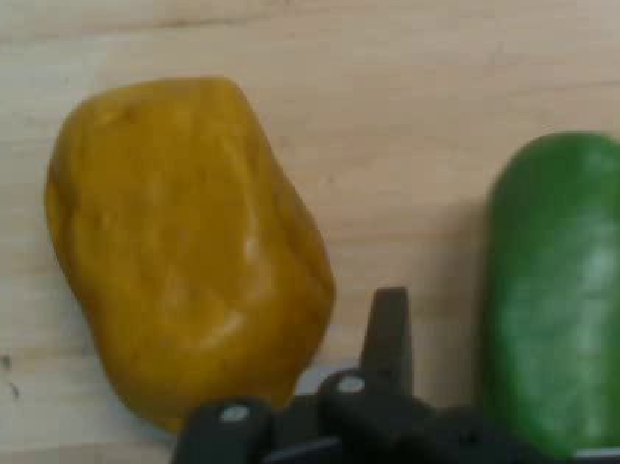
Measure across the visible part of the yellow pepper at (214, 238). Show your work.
Physical size ~ 5.7 cm
Edge pixels: (75, 297), (303, 201)
Size in pixels = sqrt((303 - 75)**2 + (297 - 201)**2) = 247 px
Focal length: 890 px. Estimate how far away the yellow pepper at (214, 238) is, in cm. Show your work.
Distance from the camera = focal length * physical size / size in pixels = 890 * 5.7 / 247 = 20.5 cm
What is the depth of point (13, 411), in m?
0.24
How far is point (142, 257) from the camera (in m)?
0.20
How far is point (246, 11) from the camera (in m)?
0.27
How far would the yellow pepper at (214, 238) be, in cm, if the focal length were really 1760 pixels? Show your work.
Distance from the camera = focal length * physical size / size in pixels = 1760 * 5.7 / 247 = 40.6 cm
